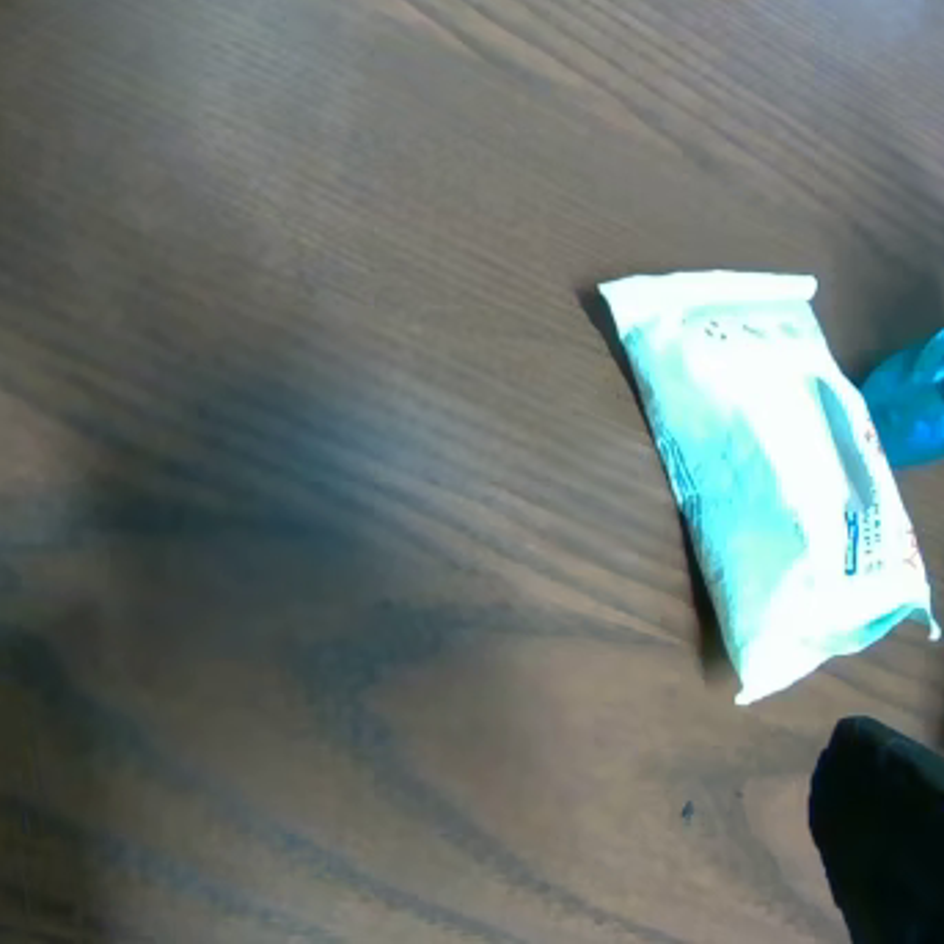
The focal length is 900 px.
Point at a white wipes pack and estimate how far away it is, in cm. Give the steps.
Pixel: (769, 447)
Edge pixels: (711, 275), (838, 653)
Apparent size = sqrt((838 - 711)^2 + (653 - 275)^2) = 399 px
Physical size ≈ 11.2 cm
Depth = focal length * physical size / apparent size = 900 * 11.2 / 399 = 25.3 cm
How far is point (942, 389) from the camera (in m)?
0.27
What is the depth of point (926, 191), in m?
0.37
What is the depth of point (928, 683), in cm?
27.6
